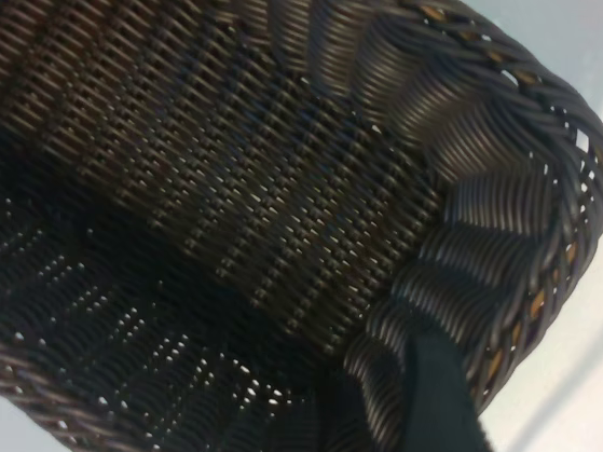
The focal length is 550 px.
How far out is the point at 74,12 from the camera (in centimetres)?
28.0

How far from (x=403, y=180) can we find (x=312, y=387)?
11.2 cm

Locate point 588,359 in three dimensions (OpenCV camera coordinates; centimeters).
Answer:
(13.7, 6.4, 26.9)

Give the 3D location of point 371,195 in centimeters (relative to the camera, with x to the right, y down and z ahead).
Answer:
(3.5, -1.5, 27.4)

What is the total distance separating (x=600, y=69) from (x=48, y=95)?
27.4 centimetres

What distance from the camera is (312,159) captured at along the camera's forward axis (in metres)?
0.275

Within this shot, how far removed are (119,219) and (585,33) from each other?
24.7cm

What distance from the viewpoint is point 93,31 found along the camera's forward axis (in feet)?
0.921

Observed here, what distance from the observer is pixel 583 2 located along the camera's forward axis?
0.867ft

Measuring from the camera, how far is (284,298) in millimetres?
280

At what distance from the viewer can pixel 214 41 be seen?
276mm

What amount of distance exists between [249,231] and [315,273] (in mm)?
39

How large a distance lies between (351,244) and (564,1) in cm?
15.7

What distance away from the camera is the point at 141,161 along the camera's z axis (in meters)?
0.282

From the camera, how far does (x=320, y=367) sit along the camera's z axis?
279 mm

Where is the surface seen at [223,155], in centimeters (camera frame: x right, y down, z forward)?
(-3.9, -3.6, 27.9)

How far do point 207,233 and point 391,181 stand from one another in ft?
0.314

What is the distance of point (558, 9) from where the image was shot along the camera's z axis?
26.5 centimetres
